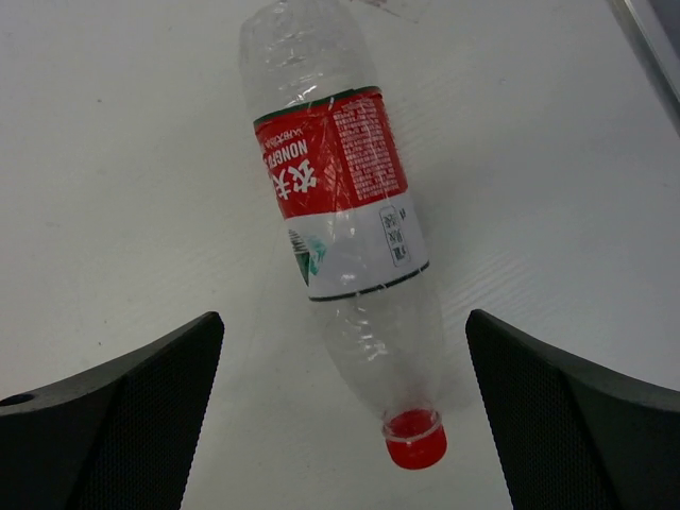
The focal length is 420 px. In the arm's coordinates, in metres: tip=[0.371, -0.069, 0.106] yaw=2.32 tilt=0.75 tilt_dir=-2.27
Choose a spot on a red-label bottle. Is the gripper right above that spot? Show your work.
Red-label bottle: pixel (335, 159)
Spot straight below the gripper: (354, 292)
Gap right in the image ≈ -0.008 m
Gap up in the image ≈ 0.056 m
Image right, in the arm's axes = (cos(yaw), sin(yaw)) = (cos(2.32), sin(2.32)) = (-0.681, 0.732)
Image up, in the arm's axes = (-sin(yaw), cos(yaw)) = (-0.732, -0.681)
Move = gap right × image right + gap up × image up = -0.008 × (-0.681, 0.732) + 0.056 × (-0.732, -0.681) = (-0.036, -0.044) m
Goal = tip + move = (0.371, -0.069) + (-0.036, -0.044) = (0.335, -0.113) m
Distance to move = √((-0.036)² + (-0.044)²) = 0.057 m
Lined up (within 0.02 m)? 0.057 ≥ 0.02, so no
